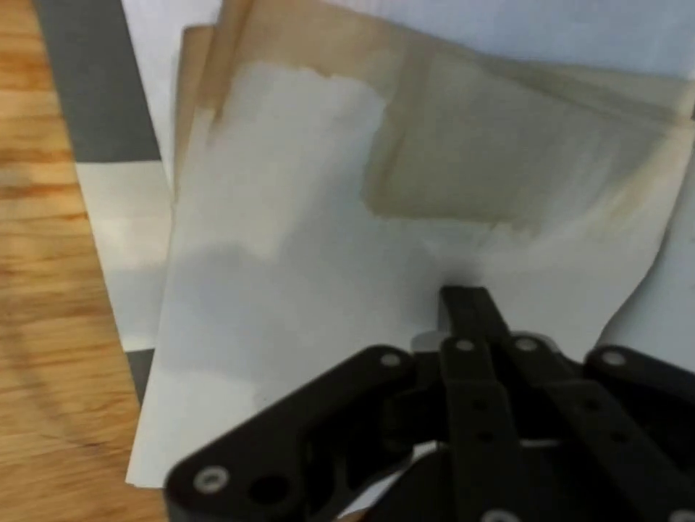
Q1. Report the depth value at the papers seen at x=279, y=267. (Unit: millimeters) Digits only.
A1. 153

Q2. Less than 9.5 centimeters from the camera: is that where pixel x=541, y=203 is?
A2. no

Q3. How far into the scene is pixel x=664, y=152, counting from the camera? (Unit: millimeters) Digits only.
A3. 161

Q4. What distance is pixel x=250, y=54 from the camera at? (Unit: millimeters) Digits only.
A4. 122

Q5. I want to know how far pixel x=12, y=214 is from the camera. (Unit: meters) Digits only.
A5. 0.126

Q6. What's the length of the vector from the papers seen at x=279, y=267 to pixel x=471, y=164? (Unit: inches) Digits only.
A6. 2.4

